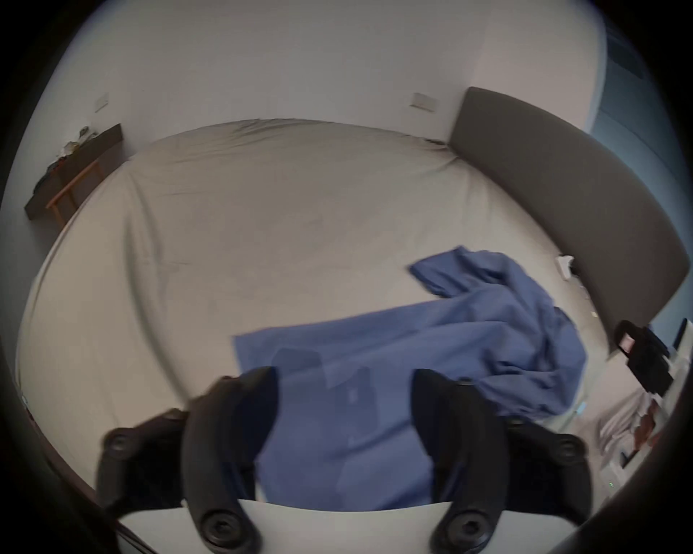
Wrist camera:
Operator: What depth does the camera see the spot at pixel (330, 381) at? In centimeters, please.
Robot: It's roughly 15.8 centimeters from the lens.
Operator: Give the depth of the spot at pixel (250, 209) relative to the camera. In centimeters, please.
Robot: It's 34.5 centimeters away.
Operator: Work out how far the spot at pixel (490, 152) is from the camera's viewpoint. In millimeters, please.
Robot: About 793 millimeters.
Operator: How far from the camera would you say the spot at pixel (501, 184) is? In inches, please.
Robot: About 30.7 inches.
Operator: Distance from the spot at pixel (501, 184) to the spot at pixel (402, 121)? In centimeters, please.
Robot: It's about 70.4 centimeters.
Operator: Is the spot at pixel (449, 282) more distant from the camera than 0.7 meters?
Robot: no
